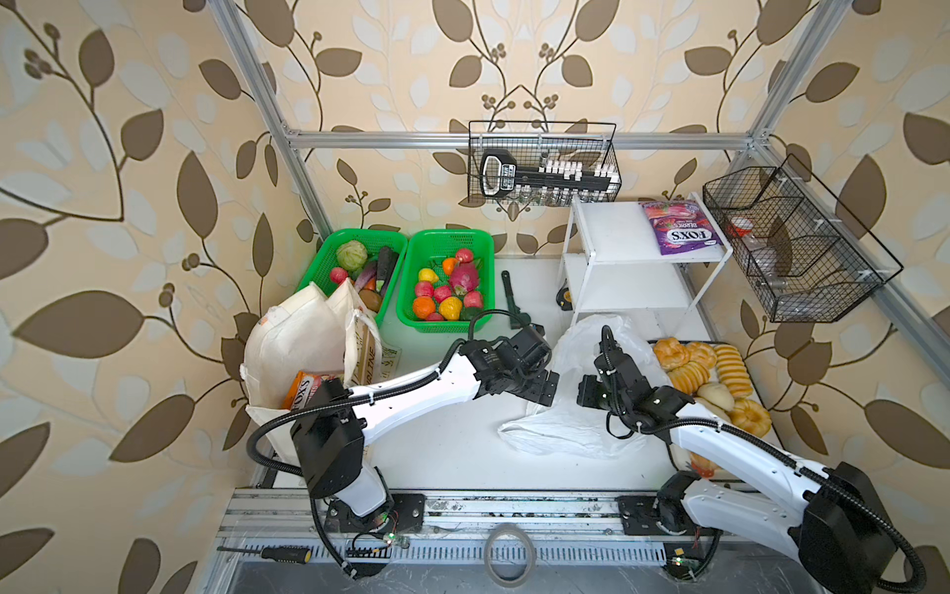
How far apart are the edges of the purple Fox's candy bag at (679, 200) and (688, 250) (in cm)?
13.9
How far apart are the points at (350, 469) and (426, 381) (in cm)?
13.7
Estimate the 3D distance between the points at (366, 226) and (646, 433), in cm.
98.3
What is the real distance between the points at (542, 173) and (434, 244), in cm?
48.2
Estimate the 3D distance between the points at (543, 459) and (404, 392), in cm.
46.5
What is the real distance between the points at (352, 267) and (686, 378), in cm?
98.3
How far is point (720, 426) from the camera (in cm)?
51.6
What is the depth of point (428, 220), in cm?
114.2
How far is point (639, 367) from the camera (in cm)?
91.2
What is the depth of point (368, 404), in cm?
45.1
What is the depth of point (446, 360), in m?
0.526
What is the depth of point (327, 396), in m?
0.447
